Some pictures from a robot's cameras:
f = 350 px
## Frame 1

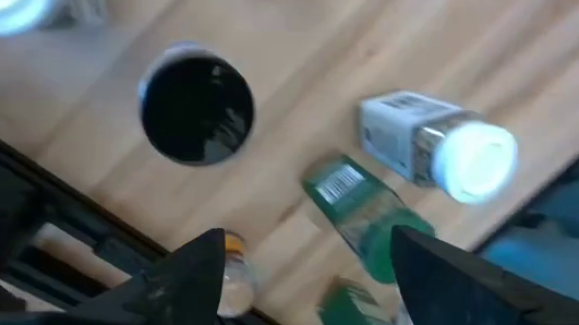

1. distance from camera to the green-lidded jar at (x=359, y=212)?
I'd say 21.4 centimeters.
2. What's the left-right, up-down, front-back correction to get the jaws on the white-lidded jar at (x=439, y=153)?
You'd move 8.0 centimeters to the right, 0.4 centimeters up and 8.6 centimeters forward.
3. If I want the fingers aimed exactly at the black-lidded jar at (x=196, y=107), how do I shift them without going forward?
3.9 centimeters to the left and 3.5 centimeters up, then it's aligned.
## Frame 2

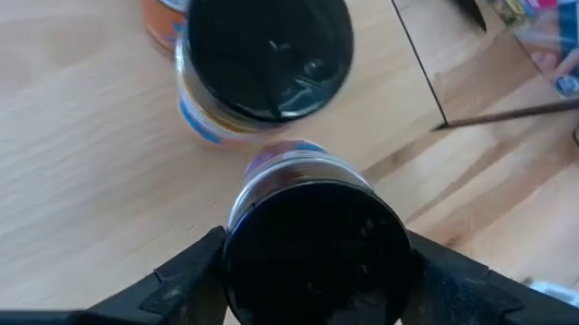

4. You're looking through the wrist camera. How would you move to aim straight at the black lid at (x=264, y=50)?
Approximately 1.2 centimeters to the left and 5.5 centimeters up.
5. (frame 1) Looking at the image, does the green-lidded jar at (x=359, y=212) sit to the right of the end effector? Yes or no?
yes
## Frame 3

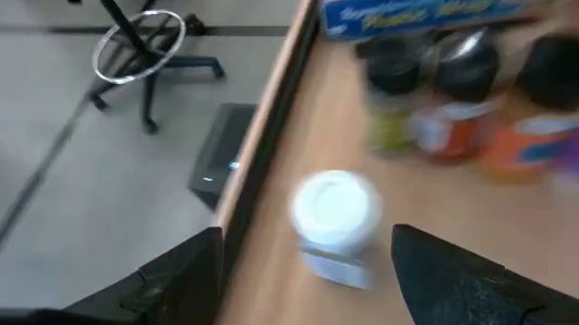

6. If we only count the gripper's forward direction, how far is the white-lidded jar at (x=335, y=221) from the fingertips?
Roughly 7.0 centimeters.
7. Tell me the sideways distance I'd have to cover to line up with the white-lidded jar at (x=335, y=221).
2.3 centimeters to the right, roughly.
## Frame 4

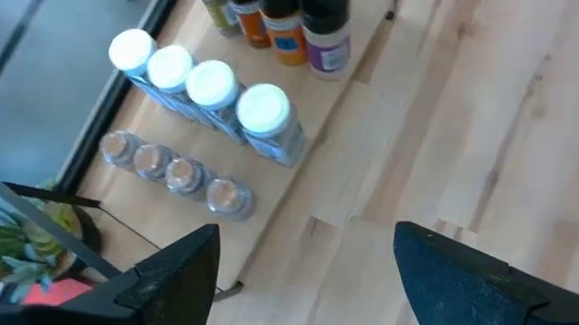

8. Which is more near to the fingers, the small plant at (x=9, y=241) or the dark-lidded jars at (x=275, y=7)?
The dark-lidded jars.
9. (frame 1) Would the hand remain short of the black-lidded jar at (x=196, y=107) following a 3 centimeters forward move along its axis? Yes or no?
yes
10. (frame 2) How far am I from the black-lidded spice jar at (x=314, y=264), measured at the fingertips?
Roughly 2.5 centimeters.
